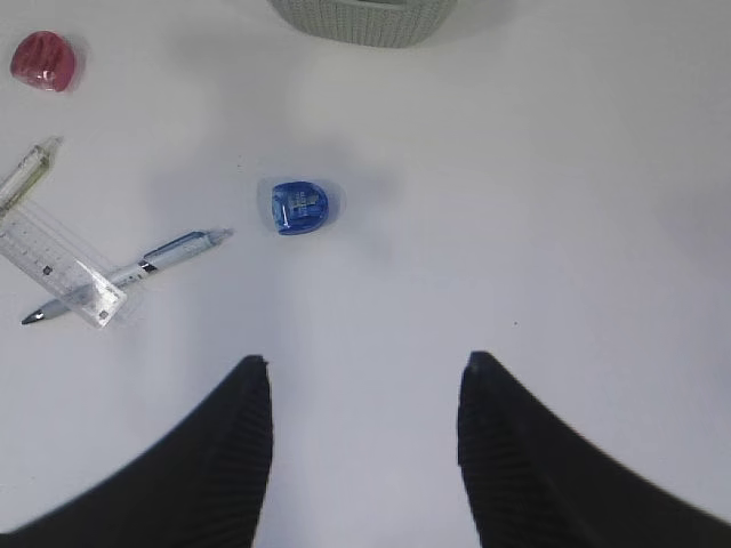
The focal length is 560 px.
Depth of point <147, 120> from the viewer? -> Approx. 42.1 cm
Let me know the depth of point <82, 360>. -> Approx. 39.3 cm
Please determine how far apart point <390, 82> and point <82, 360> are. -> Approx. 30.1 cm
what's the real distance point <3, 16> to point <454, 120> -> Approx. 35.1 cm
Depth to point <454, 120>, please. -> Approx. 43.2 cm
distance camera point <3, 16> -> Approx. 42.7 cm
